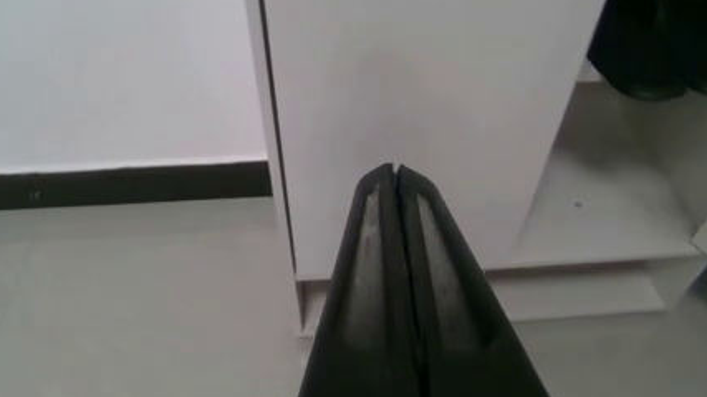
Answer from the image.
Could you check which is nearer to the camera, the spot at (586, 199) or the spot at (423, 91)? The spot at (423, 91)
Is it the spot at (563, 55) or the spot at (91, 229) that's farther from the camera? The spot at (91, 229)
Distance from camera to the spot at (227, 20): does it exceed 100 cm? No
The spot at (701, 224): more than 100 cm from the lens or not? No
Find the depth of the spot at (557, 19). About 34.8 cm
